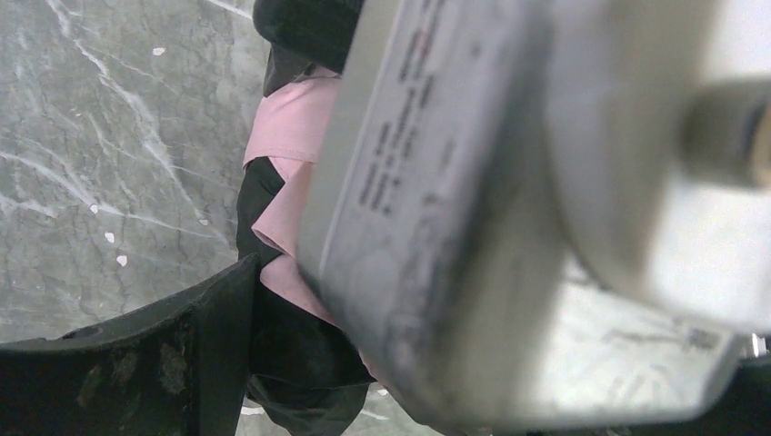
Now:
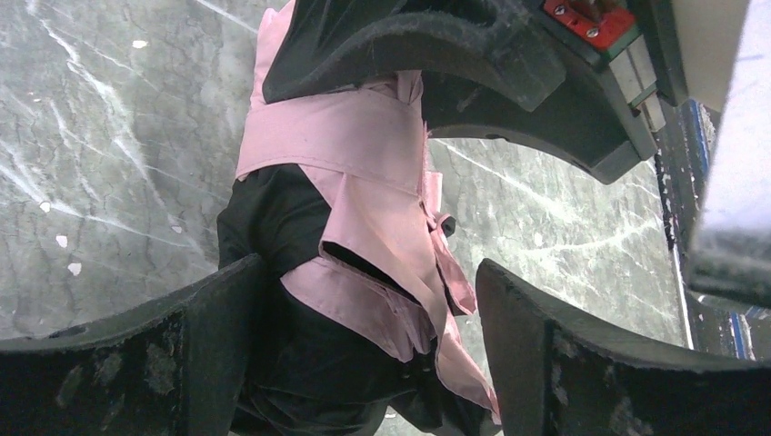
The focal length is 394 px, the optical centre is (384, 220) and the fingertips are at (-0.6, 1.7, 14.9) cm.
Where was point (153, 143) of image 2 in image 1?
[177, 144]
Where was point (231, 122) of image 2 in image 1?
[246, 117]
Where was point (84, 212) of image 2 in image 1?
[124, 211]
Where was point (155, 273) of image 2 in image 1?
[188, 262]
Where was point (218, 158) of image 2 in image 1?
[236, 153]
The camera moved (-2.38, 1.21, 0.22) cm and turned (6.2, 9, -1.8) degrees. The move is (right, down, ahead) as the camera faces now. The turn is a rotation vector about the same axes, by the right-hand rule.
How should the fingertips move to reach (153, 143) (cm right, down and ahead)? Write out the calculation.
Same point in image 1: (177, 144)
Lens distortion: small
Corrected for the turn = (177, 144) rotated by (-6.2, -9, 1.8) degrees = (97, 174)
Parallax in x = 97 − 153 = -56 px
Pixels from centre = 97 − 384 = -287 px
Depth = (focal length × move right − pixels from centre × move ahead) / parallax = (394 × (-2.38) − (-287) × 0.22) / (-56) = (-937.72 − (-63.14)) / (-56) = -874.58 / (-56) = 15.6 cm
Right of the camera ≈ -9.3 cm
Down from the camera ≈ -3.1 cm
Offset = (right, down, depth) − fingertips = (-9.3, -3.1, 15.6) − (-0.6, 1.7, 14.9) = (-8.7, -4.8, 0.7) cm
Between the fingers? no
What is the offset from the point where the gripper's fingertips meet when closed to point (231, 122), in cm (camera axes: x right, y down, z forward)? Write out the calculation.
Same point in image 1: (246, 117)
Lens distortion: small
Corrected for the turn = (246, 117) rotated by (-6.2, -9, 1.8) degrees = (179, 151)
Parallax in x = 179 − 231 = -52 px
Pixels from centre = 179 − 384 = -205 px
Depth = (focal length × move right − pixels from centre × move ahead) / parallax = (394 × (-2.38) − (-205) × 0.22) / (-52) = (-937.72 − (-45.1)) / (-52) = -892.62 / (-52) = 17.2 cm
Right of the camera = (x − centre x) × depth / focal length = (231 − 384) × 17.2 / 394 = -6.7 cm
Down from the camera = (y − centre y) × depth / focal length = (122 − 220) × 17.2 / 394 = -4.3 cm
Offset = (right, down, depth) − fingertips = (-6.7, -4.3, 17.2) − (-0.6, 1.7, 14.9) = (-6.1, -6.0, 2.3) cm
Between the fingers? no
